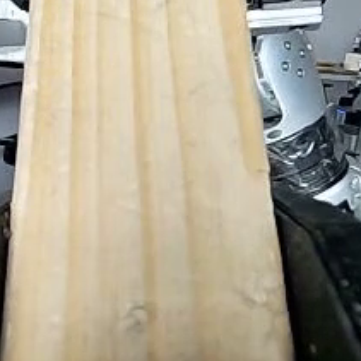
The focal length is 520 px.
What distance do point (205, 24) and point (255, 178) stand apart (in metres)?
0.026

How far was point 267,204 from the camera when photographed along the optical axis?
0.235 feet

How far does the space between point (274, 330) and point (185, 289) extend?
1.2 centimetres

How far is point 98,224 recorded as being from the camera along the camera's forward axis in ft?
0.229

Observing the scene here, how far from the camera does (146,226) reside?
0.229 feet

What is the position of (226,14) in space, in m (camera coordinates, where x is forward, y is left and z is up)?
(0.081, -0.007, 0.026)

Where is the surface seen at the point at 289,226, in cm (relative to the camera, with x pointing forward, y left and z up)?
(7.7, -1.6, -0.7)

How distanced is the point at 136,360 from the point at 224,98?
0.125 feet

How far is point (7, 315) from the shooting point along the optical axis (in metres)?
0.068

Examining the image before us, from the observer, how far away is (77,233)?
0.227 ft

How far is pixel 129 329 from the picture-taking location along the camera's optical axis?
6.6cm

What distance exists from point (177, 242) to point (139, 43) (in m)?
0.032

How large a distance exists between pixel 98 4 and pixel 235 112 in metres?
0.029

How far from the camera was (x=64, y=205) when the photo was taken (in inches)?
2.77

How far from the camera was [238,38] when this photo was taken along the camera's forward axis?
0.080 m

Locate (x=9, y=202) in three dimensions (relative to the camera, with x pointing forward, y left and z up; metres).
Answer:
(0.079, 0.027, -0.004)

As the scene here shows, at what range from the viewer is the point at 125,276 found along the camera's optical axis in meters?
0.068
